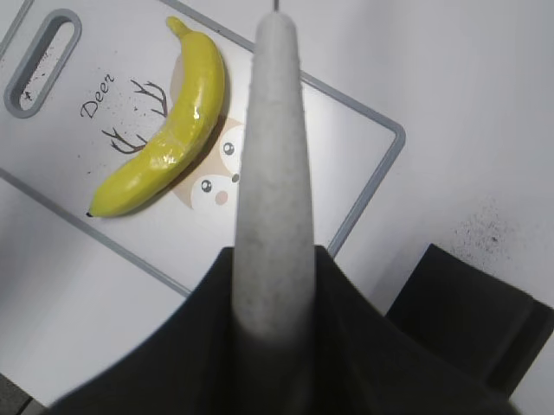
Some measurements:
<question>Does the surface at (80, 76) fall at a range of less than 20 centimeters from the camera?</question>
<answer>No</answer>
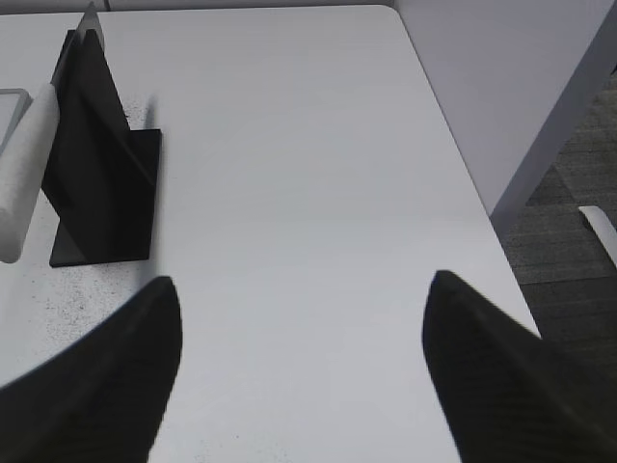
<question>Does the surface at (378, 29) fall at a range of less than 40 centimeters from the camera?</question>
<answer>No</answer>
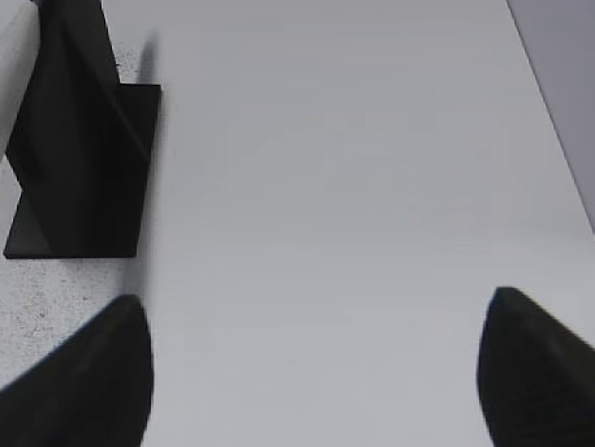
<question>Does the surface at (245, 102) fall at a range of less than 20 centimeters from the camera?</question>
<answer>No</answer>
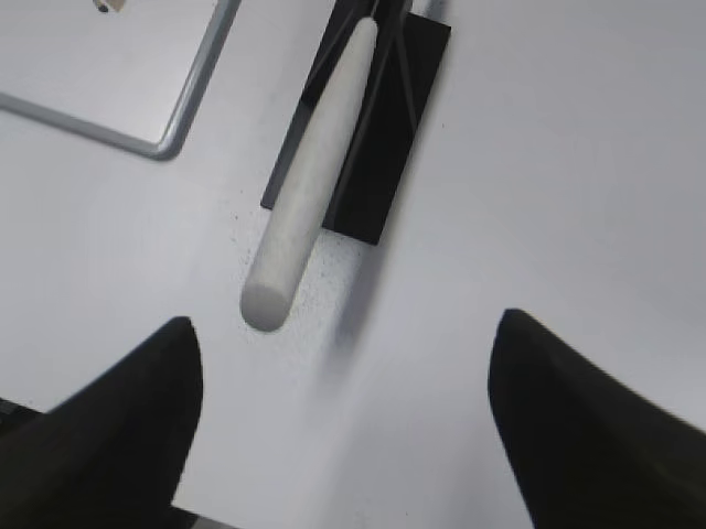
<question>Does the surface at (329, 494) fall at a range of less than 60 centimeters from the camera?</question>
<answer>Yes</answer>
